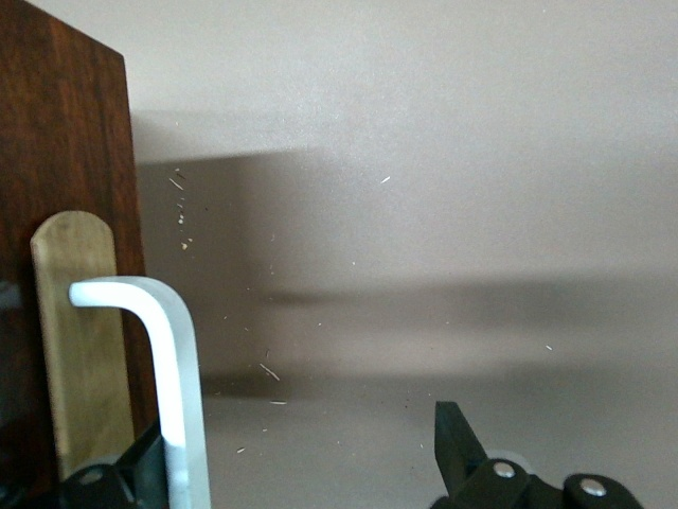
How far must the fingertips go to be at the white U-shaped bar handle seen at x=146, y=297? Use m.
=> Approximately 0.082 m.
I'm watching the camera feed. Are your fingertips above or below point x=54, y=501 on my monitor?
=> Above.
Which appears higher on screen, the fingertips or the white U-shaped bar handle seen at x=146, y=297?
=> The white U-shaped bar handle seen at x=146, y=297.
